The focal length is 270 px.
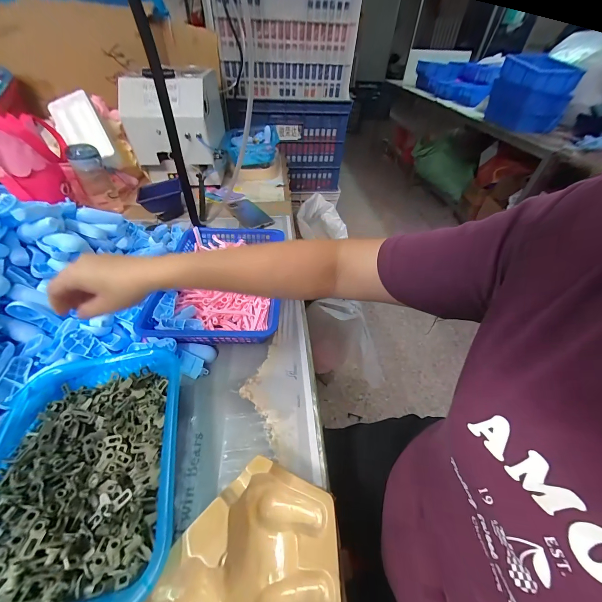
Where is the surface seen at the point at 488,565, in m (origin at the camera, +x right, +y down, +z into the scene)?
(0.135, 0.190, 0.194)

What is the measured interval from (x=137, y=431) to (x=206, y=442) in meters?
0.082

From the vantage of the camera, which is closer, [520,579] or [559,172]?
[520,579]

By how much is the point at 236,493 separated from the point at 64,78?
4.905 ft

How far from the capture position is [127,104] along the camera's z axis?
754 mm

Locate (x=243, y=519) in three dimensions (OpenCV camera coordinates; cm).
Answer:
(-5.7, 21.9, 26.9)

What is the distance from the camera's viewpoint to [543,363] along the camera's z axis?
0.179 meters

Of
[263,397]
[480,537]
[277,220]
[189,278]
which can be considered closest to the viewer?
[480,537]

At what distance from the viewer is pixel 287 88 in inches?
47.36

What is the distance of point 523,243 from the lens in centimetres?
19.4

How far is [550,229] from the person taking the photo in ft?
0.602

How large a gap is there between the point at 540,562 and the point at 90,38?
4.851 feet

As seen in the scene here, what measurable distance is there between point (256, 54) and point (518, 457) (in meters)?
1.499

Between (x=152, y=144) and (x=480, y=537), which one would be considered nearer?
(x=480, y=537)

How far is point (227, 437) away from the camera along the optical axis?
1.159 feet

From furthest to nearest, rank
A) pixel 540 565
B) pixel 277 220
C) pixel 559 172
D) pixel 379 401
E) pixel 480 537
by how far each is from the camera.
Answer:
pixel 559 172, pixel 379 401, pixel 277 220, pixel 480 537, pixel 540 565

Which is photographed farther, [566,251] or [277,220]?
[277,220]

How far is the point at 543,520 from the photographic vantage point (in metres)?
0.160

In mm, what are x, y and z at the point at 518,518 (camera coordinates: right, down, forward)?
(136, 137, 169)

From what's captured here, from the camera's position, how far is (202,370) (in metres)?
0.407

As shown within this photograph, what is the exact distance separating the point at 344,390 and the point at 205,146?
100.3 centimetres

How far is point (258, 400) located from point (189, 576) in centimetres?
18.3

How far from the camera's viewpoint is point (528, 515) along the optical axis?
6.51 inches
